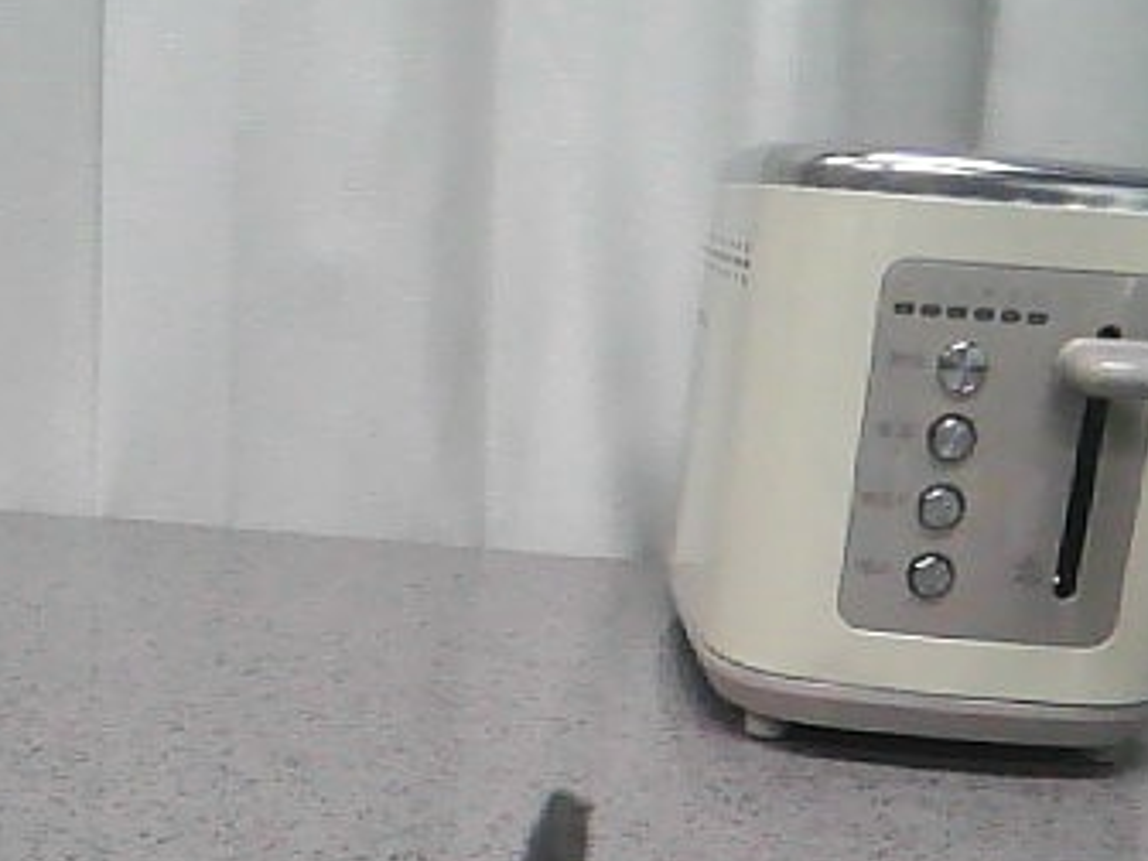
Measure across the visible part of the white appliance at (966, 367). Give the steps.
Real size ≈ 16.5 cm
Endpoints: (925, 734), (989, 163)
Size in the image = √((989 − 925)² + (734 − 163)²) = 575 px
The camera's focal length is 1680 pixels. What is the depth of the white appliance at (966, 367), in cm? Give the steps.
Depth = focal length × real size / size in the image = 1680 × 16.5 / 575 = 48.2 cm
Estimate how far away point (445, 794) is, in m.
0.47
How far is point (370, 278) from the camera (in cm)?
73.8
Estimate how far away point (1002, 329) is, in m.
0.48
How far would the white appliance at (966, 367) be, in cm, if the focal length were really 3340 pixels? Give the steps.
Depth = focal length × real size / size in the image = 3340 × 16.5 / 575 = 95.8 cm
